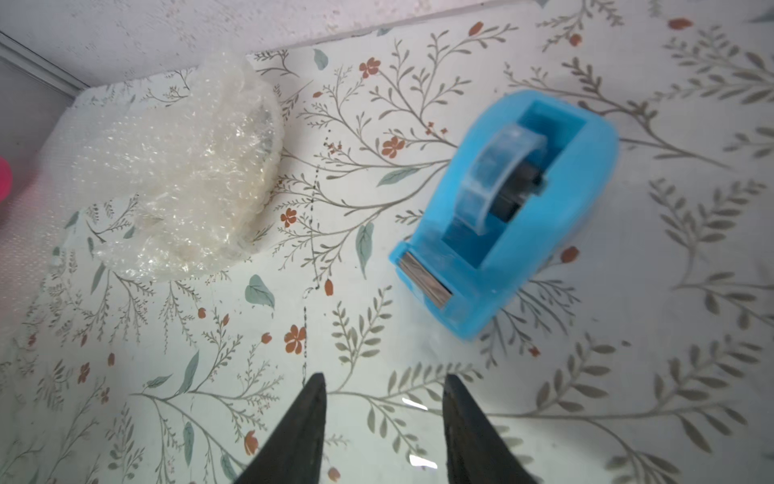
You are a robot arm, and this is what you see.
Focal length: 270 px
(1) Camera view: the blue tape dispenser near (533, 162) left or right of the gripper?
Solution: right
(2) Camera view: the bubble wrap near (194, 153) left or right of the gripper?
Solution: left
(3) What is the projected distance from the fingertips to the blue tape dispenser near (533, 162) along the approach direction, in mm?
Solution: 46mm
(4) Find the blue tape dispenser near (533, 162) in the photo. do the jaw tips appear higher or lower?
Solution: lower
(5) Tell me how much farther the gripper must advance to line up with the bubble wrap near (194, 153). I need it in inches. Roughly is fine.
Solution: 5in
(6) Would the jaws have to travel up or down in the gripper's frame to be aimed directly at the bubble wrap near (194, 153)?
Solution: up
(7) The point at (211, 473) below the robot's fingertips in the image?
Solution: yes
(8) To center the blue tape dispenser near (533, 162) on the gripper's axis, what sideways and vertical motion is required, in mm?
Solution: 58mm right, 65mm up
